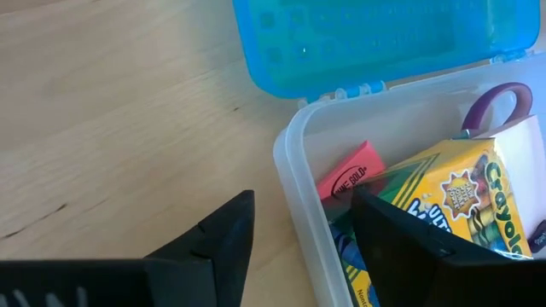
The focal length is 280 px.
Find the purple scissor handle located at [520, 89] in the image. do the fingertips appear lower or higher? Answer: The fingertips are lower in the image.
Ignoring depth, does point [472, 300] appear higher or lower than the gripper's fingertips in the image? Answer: In the image, point [472, 300] appears lower than the gripper's fingertips.
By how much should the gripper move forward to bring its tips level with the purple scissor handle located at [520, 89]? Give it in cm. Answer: Still 9.8cm.
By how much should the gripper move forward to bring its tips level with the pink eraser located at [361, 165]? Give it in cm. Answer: Still 3.3cm.
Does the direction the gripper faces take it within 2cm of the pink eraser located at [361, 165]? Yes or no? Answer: No
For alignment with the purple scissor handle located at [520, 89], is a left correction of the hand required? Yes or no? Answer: No
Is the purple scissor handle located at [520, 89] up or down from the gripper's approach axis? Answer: Move up.
